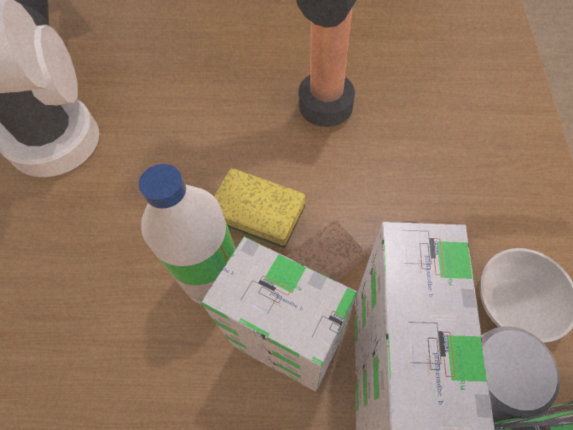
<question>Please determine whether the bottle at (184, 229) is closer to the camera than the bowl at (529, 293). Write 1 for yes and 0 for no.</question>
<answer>1</answer>
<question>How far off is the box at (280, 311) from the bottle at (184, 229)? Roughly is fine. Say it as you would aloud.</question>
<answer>ten centimetres</answer>
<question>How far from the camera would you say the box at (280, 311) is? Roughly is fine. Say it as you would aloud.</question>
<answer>thirty centimetres</answer>
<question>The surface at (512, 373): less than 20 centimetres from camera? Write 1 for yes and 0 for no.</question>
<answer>0</answer>
